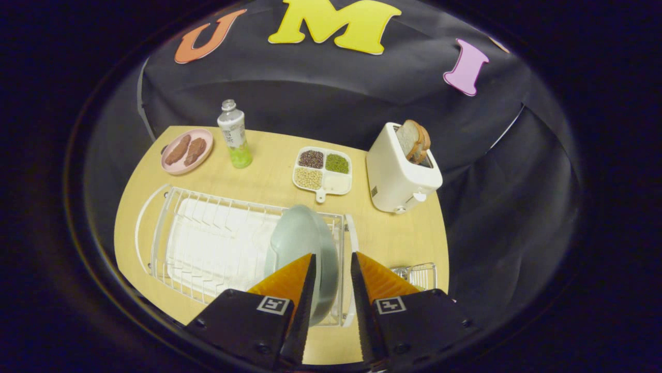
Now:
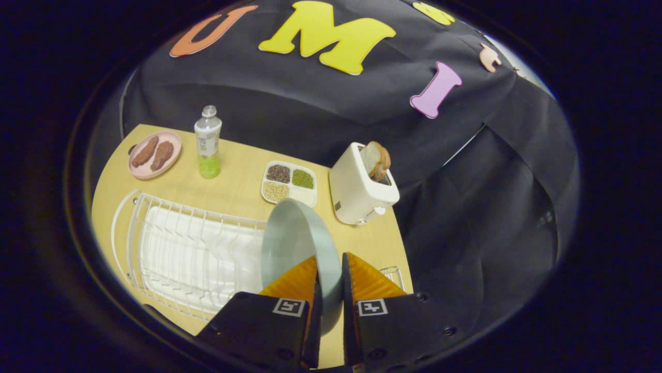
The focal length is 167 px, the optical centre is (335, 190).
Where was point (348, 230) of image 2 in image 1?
[386, 219]
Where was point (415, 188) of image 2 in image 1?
[463, 172]
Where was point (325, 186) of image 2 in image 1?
[361, 170]
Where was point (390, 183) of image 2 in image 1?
[431, 165]
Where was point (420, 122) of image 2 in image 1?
[459, 100]
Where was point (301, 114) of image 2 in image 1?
[330, 98]
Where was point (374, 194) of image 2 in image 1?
[413, 178]
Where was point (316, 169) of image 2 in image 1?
[351, 152]
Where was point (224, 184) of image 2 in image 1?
[256, 172]
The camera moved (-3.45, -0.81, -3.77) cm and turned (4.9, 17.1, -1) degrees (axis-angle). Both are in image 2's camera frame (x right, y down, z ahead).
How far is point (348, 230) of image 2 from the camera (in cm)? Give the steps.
In image 1: (386, 219)
Lens distortion: too large to triangulate
Estimated depth ≈ 48.6 cm
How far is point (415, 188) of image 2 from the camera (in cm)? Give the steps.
In image 1: (463, 172)
Lens distortion: too large to triangulate
Estimated depth ≈ 93.9 cm
